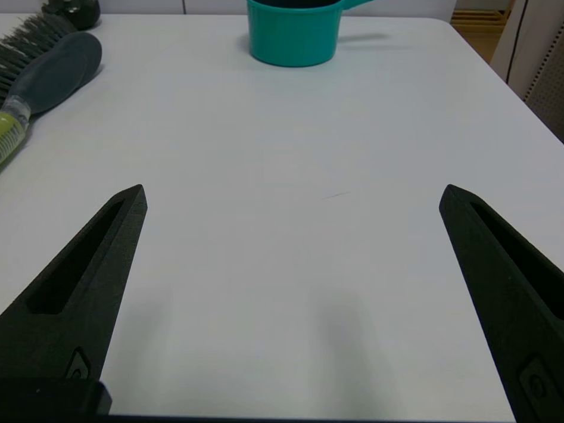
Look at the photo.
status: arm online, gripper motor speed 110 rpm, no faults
Quick one: depth of the brush seen at (47, 75)?
=> 0.326 meters.
Camera distance of point (203, 351)?
=> 0.189 meters.
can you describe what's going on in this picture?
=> a gripper with two dark fingers is held open over a mostly empty white table. a teal container with a handle sits near the far edge, and a dark bristled brush lies off to the left. there's also a small dark object in the far left corner.
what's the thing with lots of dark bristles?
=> it looks like a brush with a dark grey head and a yellow-green part on its handle.
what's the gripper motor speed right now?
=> the gripper motor speed is 110 rpm.
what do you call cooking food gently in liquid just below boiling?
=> simmering
is point (356, 93) behind point (348, 184) depth-wise
=> Yes.
Give me the depth of point (338, 378).
=> 0.186 meters.
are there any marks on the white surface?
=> yes, there's a thin, faint dark line on it, a bit right of the middle.
